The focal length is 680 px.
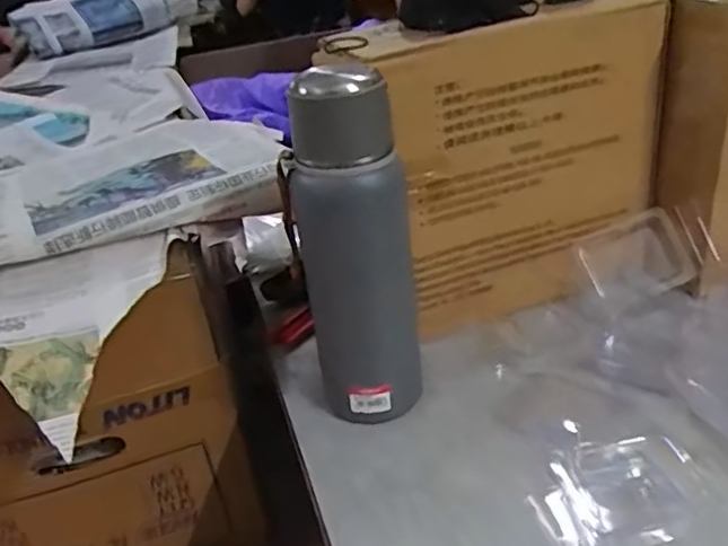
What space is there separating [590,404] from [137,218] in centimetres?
39.7

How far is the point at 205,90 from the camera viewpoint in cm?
117.5

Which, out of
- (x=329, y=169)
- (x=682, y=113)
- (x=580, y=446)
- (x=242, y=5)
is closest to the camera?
(x=329, y=169)

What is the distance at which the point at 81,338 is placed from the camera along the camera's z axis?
496 mm

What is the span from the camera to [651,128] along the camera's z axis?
627 millimetres

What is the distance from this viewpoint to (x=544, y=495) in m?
0.48

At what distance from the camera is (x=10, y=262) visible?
1.756ft

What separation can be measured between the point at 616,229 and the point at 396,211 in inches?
11.09

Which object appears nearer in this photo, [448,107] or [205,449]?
[448,107]

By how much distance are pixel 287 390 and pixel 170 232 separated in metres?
0.17

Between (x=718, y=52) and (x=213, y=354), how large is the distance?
514 millimetres

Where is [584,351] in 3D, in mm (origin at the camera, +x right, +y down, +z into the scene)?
(198, 71, 616)

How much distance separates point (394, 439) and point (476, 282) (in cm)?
18.6

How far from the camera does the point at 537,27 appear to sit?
0.55 m

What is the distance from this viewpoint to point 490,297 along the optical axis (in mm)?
658

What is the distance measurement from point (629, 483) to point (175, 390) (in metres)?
0.41

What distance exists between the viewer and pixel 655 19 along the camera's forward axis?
577mm

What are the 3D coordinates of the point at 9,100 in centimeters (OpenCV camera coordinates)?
(-52.1, -25.3, 100.8)

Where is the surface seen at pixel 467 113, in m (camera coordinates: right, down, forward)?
(0.085, -0.131, 0.561)

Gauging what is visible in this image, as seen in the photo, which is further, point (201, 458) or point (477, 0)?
point (201, 458)

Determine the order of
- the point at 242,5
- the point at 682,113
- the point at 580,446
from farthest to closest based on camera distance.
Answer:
the point at 242,5
the point at 682,113
the point at 580,446

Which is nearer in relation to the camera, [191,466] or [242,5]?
[191,466]

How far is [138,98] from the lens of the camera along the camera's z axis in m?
1.01
